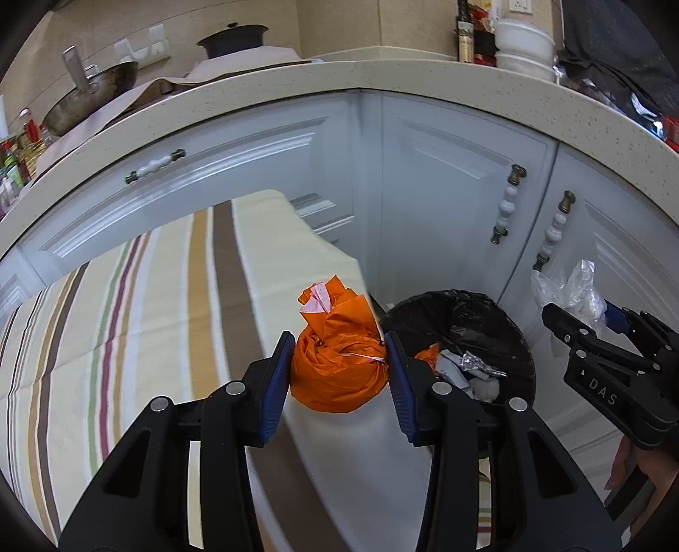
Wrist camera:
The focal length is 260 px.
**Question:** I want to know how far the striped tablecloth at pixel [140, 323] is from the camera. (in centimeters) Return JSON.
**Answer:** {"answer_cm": 19.5}

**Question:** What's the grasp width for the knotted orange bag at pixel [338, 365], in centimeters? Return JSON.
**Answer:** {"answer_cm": 3.7}

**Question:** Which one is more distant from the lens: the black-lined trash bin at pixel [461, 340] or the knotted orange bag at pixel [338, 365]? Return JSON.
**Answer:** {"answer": "black-lined trash bin"}

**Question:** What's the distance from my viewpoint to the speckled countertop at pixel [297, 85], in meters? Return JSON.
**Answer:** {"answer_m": 0.367}

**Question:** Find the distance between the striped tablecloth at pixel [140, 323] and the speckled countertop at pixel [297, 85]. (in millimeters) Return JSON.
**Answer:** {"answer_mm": 430}

